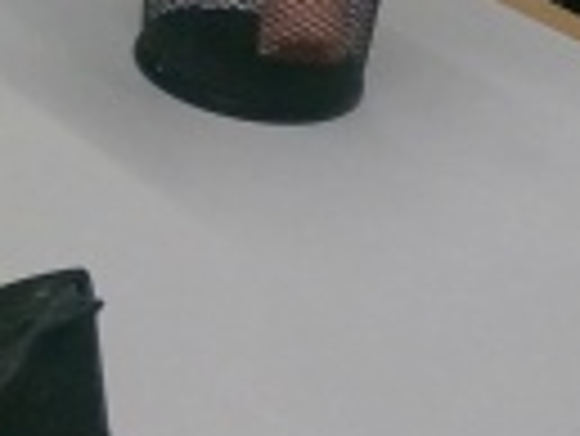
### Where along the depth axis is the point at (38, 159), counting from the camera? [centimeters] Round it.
30 centimeters

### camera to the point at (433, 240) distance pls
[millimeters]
296 millimeters

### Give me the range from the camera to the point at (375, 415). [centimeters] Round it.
23 centimeters

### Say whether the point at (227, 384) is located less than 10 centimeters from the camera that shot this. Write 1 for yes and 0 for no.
0

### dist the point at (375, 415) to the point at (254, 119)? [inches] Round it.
6 inches

